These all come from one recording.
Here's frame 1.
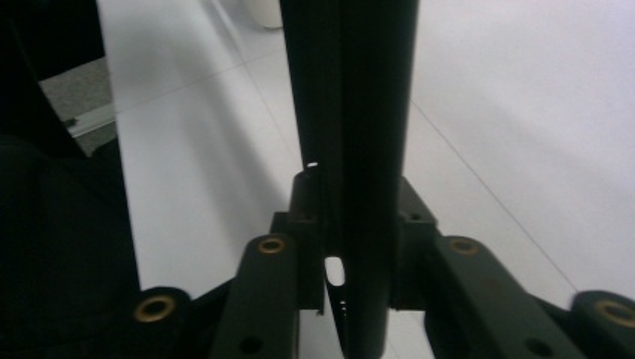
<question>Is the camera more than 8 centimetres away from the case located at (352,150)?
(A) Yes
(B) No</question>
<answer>(B) No</answer>
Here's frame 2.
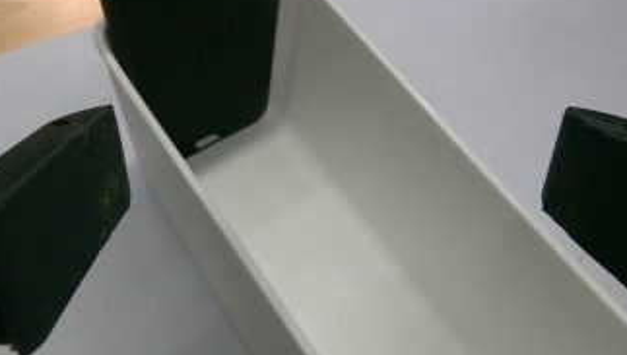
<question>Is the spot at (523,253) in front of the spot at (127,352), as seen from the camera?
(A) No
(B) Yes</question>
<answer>(B) Yes</answer>
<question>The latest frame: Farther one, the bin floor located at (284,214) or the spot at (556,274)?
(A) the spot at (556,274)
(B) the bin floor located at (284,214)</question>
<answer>(B) the bin floor located at (284,214)</answer>
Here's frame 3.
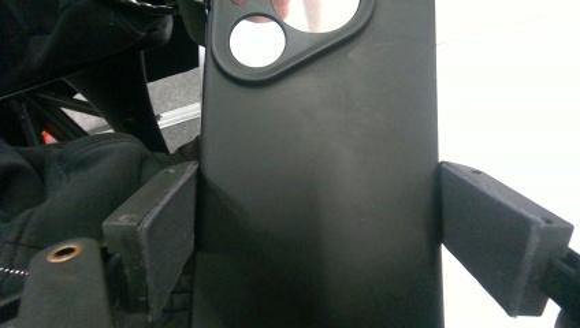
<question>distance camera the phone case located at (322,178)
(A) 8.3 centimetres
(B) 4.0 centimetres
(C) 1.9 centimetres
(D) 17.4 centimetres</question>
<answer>(A) 8.3 centimetres</answer>
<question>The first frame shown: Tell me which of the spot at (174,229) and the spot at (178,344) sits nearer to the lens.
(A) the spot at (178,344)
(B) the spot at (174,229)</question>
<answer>(A) the spot at (178,344)</answer>
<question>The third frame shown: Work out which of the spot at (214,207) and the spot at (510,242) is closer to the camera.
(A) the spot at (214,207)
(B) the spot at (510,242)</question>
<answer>(B) the spot at (510,242)</answer>
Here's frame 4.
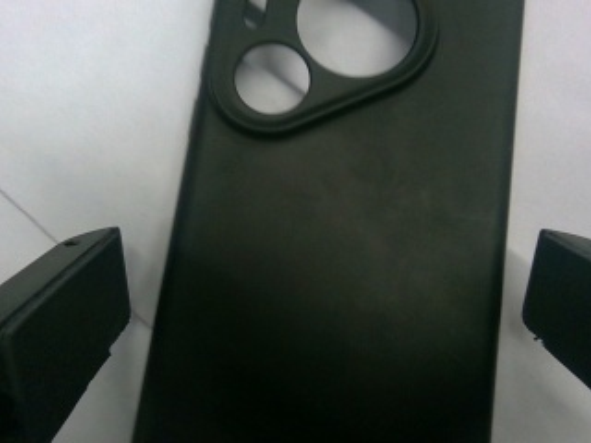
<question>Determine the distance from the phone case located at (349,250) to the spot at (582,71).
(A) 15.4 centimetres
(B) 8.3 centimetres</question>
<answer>(B) 8.3 centimetres</answer>
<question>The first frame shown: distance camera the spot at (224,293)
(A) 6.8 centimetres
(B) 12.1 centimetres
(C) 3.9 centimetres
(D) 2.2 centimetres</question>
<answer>(A) 6.8 centimetres</answer>
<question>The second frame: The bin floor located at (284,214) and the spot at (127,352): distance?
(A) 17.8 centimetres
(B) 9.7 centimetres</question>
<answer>(B) 9.7 centimetres</answer>
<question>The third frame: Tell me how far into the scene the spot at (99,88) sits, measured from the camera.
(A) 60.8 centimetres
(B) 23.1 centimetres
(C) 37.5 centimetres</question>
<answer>(C) 37.5 centimetres</answer>
